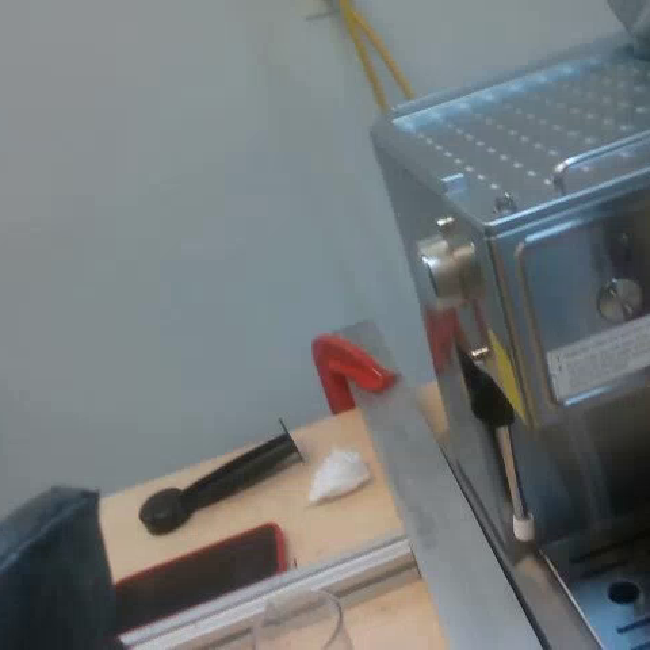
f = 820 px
Question: Between the metal bar at column 405, row 461 and the machine at column 615, row 244, what's the distance?
Answer: 0.377 m

Question: Determine the physical width of the white scrap.
Answer: 0.036 m

Question: The white scrap — how long is it?
Answer: 0.053 m

Question: Which is the closer of the two, the red clamp or the machine?
Answer: The machine

